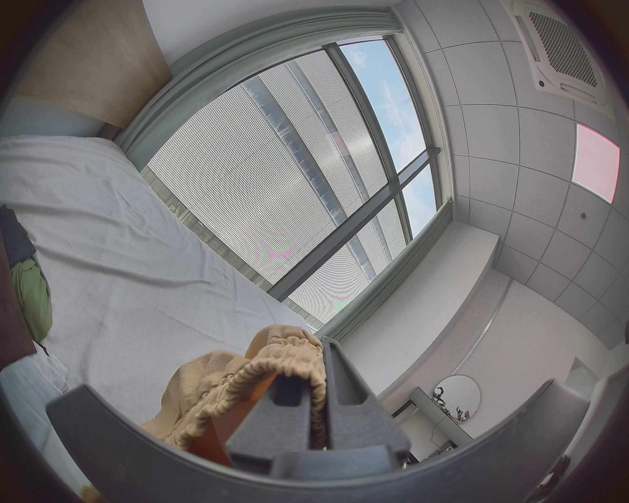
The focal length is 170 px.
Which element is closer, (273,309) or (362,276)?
(273,309)

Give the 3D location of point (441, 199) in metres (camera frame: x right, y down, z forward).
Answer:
(1.943, -0.800, 2.153)

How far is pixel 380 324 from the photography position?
6.143 ft

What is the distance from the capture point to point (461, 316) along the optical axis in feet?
5.80

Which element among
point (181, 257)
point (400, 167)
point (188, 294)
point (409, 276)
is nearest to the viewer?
point (188, 294)

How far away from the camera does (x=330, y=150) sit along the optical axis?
1250 mm

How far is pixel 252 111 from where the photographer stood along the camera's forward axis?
2.891ft

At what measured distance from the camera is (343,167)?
136.4 centimetres

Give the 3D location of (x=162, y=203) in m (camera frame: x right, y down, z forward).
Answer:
(-0.836, -0.267, 0.725)

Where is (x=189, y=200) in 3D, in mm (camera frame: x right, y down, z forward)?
(-803, -332, 918)

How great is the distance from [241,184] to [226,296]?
748 millimetres

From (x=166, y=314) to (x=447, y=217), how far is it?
9.998 feet

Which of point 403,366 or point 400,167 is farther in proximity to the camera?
point 400,167

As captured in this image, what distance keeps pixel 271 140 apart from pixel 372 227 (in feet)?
4.03

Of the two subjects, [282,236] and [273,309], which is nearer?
[273,309]

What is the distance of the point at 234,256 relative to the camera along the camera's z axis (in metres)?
1.22

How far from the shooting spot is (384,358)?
1595mm

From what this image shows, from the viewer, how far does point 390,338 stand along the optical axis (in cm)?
170.3

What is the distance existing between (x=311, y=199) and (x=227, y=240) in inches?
28.41

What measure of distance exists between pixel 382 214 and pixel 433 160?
1209 millimetres

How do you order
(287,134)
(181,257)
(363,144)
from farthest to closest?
(363,144), (287,134), (181,257)

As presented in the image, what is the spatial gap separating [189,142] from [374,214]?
157.0cm

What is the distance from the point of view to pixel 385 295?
1.97 metres
